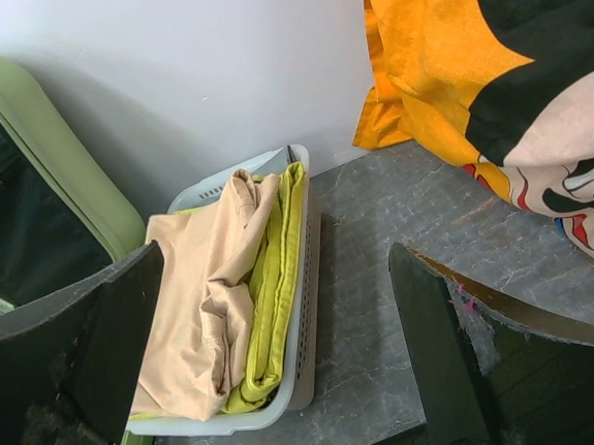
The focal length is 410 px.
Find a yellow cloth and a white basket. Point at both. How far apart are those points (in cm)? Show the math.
Yellow cloth: at (273, 282), depth ≈ 40.6 cm
White basket: at (293, 395), depth ≈ 38.2 cm
Difference in the image plane ≈ 10.6 cm
Depth difference = 40.6 - 38.2 = 2.4 cm
Straight-line distance = √(difference in the image plane² + depth difference²) = √(10.6² + 2.4²) = 10.9 cm
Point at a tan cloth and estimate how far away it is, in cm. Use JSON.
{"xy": [194, 359], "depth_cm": 39.0}
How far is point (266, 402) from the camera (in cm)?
36.3
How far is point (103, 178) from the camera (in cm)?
59.1
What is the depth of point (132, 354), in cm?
11.9
